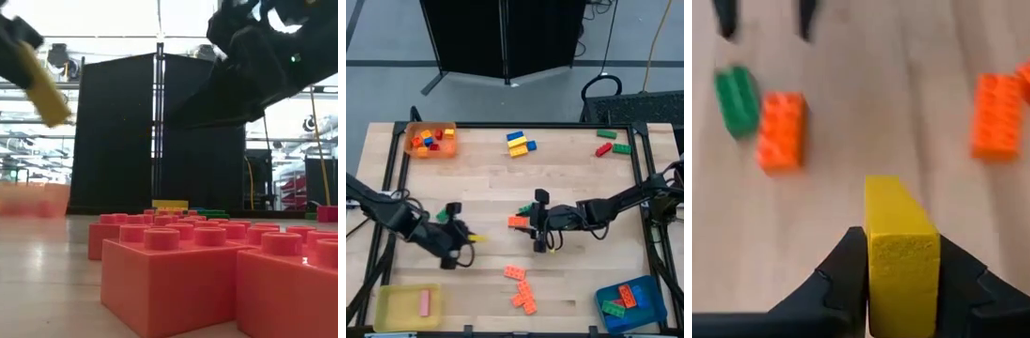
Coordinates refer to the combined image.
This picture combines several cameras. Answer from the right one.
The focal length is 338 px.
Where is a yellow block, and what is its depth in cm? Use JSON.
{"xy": [901, 255], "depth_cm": 7.5}
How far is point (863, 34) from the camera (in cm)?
31.6
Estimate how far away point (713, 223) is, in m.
0.267
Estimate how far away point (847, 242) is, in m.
0.093
